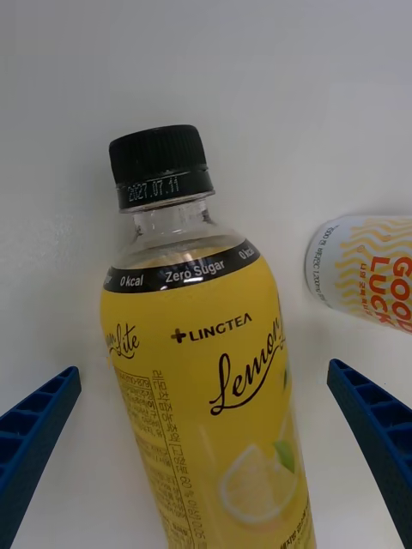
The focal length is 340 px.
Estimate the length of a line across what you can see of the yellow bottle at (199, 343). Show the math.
Physical size ≈ 5.7 cm
Endpoints: (110, 357), (282, 331)
Apparent size = √((282 − 110)² + (357 − 331)²) = 174 px
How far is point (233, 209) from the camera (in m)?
0.161
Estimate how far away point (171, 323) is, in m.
0.092
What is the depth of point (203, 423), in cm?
9.9
